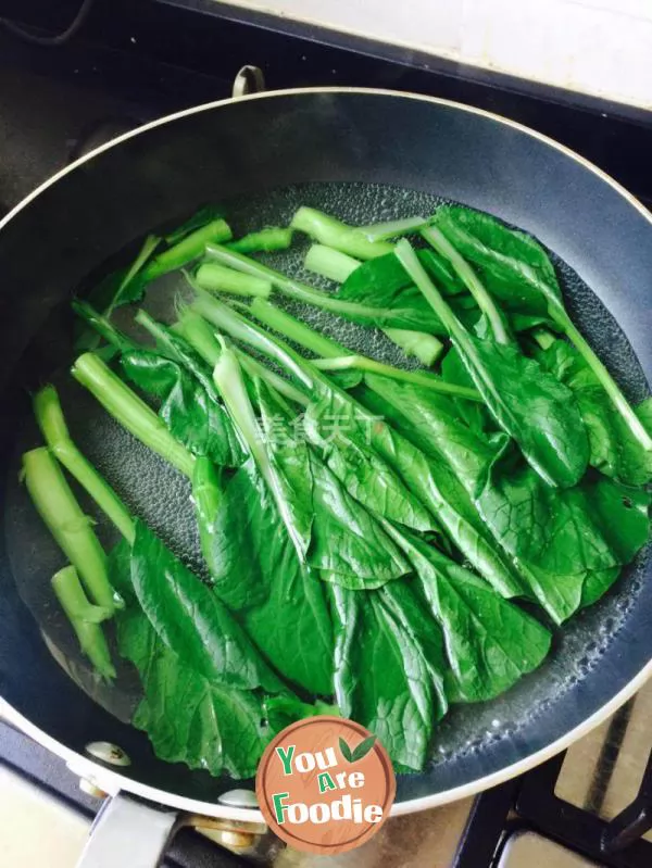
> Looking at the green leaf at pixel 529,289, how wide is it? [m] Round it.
0.05m
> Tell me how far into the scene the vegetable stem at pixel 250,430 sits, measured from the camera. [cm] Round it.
48cm
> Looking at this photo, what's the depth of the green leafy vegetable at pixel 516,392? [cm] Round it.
47cm
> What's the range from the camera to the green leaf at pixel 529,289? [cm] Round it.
50cm
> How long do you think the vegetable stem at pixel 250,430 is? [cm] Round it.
9cm
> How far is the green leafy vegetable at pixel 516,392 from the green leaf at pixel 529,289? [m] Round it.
0.06m
